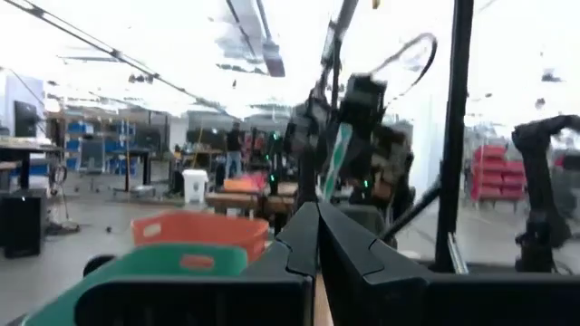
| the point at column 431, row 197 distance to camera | 74.1 cm. |
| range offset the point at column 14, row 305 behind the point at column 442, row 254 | 119.3 cm. |
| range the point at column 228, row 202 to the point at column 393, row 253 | 177.5 cm. |
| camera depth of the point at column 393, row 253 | 6.7 cm. |
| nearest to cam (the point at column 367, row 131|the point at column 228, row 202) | The point at column 367, row 131. |
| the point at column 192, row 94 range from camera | 532.0 cm. |
